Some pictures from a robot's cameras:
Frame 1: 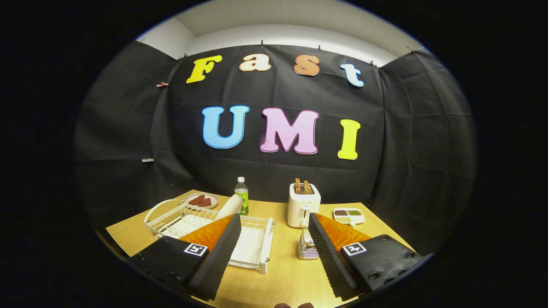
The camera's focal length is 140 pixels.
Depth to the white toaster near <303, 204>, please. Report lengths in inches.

around 19.2 in

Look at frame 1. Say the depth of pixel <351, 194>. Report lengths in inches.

around 34.5 in

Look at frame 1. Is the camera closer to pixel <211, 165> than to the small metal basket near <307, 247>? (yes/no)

no

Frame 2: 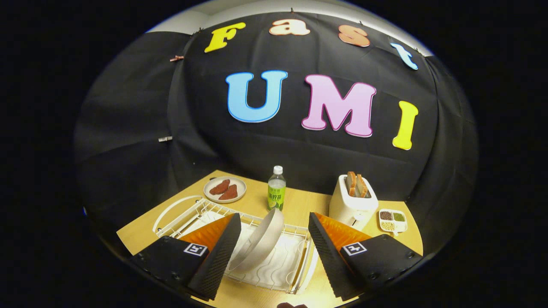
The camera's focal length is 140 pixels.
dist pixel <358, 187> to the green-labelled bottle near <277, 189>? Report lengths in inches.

around 10.9 in

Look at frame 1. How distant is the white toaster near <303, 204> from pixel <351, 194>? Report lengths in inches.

around 23.1 in

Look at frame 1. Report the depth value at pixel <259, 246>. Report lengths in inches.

around 14.6 in

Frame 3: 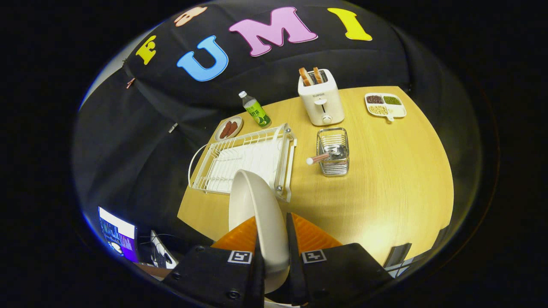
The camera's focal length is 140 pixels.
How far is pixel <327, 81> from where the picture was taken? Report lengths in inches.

around 14.1 in

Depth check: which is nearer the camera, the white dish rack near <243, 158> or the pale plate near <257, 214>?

the pale plate

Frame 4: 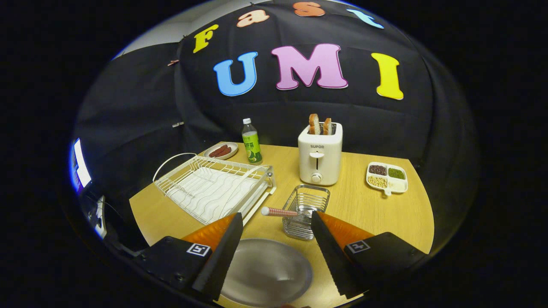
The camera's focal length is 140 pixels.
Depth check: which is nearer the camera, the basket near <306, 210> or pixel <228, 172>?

the basket near <306, 210>

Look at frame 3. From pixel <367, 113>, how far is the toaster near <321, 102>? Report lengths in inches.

around 8.3 in

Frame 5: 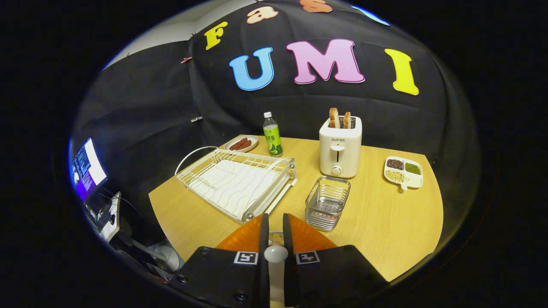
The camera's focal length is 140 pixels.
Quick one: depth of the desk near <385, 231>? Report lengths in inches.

around 8.0 in

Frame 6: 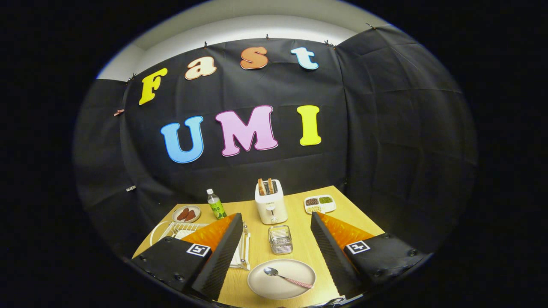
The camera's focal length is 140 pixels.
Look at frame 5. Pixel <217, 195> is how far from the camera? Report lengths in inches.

around 16.8 in

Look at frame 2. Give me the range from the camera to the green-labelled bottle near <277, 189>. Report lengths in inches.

around 17.3 in

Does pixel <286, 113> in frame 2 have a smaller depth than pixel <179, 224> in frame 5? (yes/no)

no

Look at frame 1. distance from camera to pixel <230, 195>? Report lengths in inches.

around 33.9 in

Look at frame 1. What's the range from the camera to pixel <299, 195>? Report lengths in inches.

around 20.4 in

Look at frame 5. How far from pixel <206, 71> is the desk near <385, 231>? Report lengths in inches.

around 54.3 in

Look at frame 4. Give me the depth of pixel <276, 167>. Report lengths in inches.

around 21.4 in

